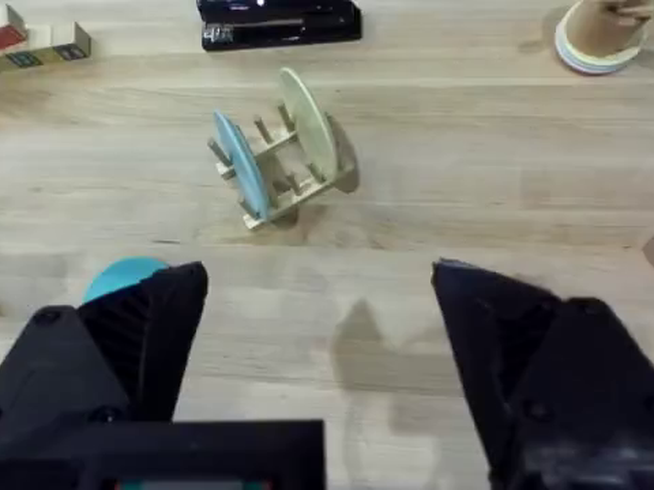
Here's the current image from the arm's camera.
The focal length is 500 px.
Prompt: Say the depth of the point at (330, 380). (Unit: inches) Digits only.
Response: 19

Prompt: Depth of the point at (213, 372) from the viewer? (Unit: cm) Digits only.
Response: 50

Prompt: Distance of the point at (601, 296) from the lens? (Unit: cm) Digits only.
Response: 47

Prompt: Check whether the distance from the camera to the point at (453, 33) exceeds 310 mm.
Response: yes

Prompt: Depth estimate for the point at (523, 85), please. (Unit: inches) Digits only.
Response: 21

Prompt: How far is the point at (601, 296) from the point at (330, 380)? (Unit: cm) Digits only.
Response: 27

